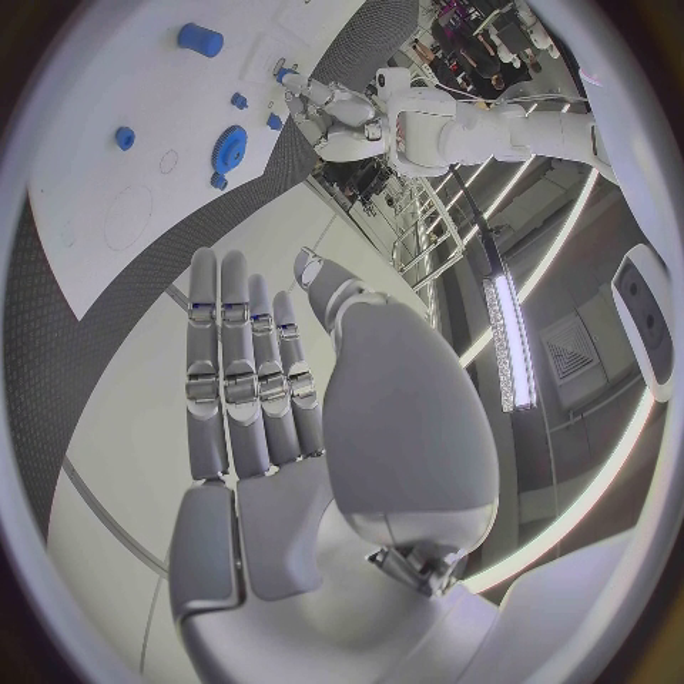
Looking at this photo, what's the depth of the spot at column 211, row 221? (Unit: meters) 0.300 m
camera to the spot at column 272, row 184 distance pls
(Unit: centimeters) 44.7 cm
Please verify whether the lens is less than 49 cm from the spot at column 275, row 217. no
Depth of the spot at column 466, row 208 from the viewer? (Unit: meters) 2.704 m
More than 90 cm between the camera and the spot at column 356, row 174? yes
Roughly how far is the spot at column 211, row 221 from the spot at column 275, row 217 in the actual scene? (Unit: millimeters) 948 mm
